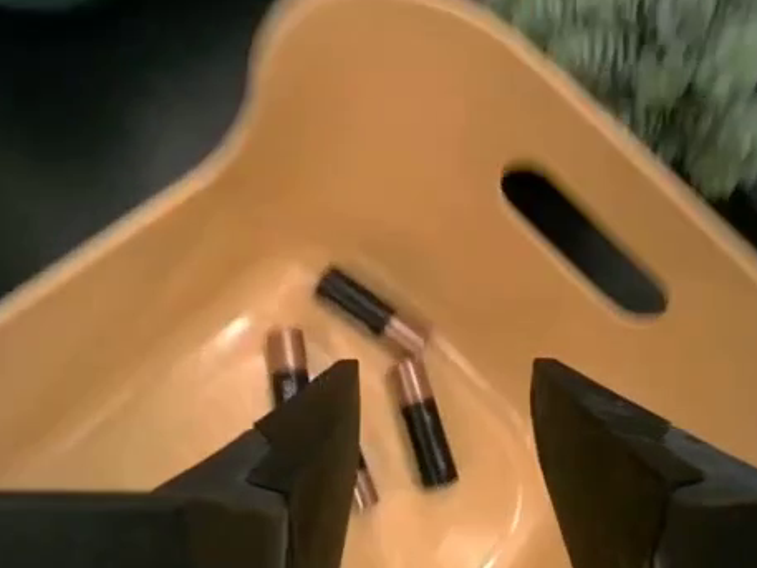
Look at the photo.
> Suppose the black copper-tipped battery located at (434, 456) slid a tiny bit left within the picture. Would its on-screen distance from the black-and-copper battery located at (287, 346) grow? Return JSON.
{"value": "no"}
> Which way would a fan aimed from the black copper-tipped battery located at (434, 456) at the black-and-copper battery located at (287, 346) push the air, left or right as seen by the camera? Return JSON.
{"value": "left"}
